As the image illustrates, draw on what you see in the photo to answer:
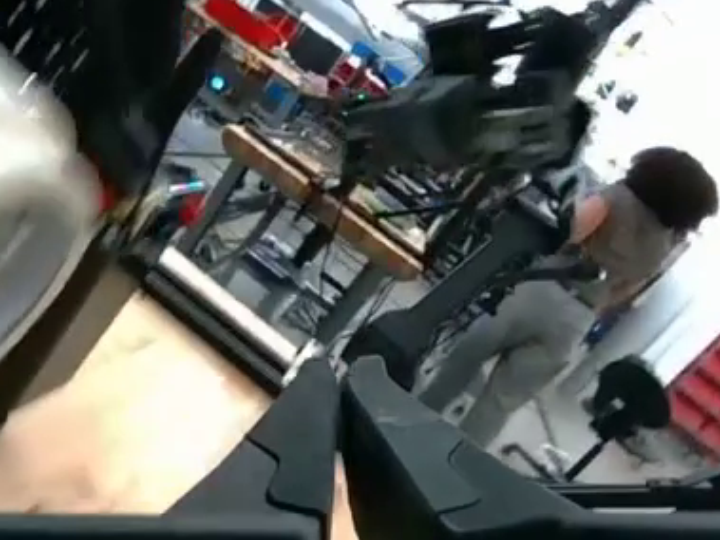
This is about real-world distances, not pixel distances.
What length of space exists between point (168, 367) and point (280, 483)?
620 mm

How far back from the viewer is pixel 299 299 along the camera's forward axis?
3.391 metres

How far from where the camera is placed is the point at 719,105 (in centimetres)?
484.3

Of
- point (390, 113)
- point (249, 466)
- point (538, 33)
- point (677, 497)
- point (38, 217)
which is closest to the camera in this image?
point (249, 466)

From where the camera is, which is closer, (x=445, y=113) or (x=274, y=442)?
(x=274, y=442)

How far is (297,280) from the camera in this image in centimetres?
348.9

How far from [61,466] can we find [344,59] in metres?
5.036

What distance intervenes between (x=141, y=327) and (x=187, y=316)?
84 millimetres

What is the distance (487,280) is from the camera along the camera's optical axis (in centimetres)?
77.2

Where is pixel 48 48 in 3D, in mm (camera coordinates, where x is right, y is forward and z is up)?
(-149, 280, 106)

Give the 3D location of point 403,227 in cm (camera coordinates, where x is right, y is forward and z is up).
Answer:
(14.8, 225.4, 15.2)

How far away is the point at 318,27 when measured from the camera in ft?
16.693

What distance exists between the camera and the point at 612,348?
5412 millimetres

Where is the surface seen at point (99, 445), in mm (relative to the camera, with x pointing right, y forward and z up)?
(-213, 478, -144)

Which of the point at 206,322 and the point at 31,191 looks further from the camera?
the point at 206,322

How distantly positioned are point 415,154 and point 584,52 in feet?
0.509

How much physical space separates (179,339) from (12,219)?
557 mm

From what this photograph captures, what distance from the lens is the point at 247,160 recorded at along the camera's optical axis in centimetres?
201.6

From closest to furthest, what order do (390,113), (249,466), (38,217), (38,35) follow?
(249,466) → (38,217) → (38,35) → (390,113)

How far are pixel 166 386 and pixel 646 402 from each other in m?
3.399

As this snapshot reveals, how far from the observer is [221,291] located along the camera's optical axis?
2.912 feet

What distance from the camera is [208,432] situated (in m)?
0.596

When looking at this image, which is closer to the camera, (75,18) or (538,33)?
(75,18)
